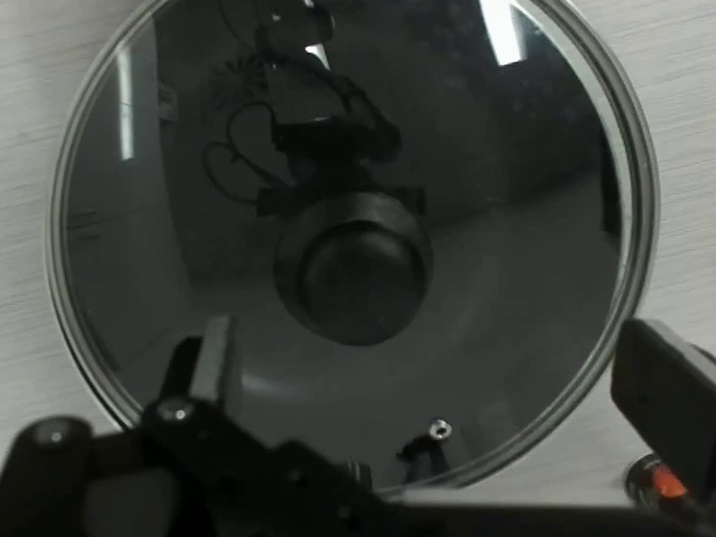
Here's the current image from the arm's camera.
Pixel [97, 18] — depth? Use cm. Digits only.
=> 36.4
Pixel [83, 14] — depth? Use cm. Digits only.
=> 36.2
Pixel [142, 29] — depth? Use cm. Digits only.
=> 26.5
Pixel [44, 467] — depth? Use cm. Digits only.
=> 9.6
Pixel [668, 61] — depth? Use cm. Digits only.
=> 41.2
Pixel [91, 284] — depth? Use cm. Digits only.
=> 30.1
